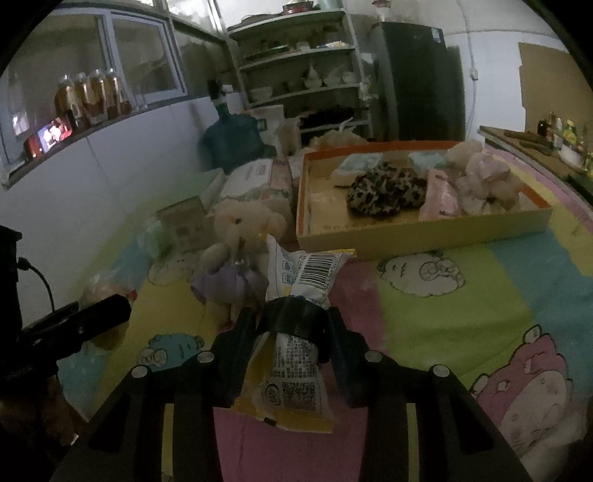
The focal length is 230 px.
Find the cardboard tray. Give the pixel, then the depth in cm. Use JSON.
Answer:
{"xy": [423, 237], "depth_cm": 16.5}

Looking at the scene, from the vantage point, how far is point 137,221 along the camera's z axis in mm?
432

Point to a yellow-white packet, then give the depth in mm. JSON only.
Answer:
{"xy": [297, 356], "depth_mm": 96}

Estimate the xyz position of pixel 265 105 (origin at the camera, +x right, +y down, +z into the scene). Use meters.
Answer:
(-0.228, -1.297, 1.686)

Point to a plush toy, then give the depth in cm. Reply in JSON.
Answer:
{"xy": [241, 237], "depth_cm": 16.7}

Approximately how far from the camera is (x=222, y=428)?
0.108 m

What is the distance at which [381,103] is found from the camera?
64.02 inches

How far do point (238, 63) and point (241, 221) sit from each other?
1.949 m

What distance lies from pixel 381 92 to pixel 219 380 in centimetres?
222.7

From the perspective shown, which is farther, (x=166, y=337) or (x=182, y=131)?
(x=182, y=131)

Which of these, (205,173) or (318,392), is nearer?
(318,392)

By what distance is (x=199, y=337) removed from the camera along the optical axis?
168mm

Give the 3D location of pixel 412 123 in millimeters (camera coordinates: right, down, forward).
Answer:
(968, -1043, 1431)

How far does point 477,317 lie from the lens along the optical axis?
0.117 meters

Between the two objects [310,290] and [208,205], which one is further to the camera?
[208,205]

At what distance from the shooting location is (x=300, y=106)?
1765mm

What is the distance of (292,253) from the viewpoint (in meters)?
0.138

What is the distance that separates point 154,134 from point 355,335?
2.705 feet

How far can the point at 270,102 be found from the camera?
5.546 ft

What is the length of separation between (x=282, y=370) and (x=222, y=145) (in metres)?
1.019
